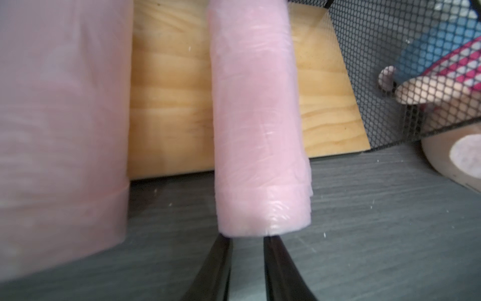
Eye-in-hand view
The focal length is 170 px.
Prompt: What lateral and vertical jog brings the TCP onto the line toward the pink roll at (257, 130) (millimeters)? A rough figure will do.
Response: Right 6 millimeters; up 58 millimeters.

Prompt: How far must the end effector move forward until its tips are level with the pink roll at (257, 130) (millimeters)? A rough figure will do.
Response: 12 millimeters.

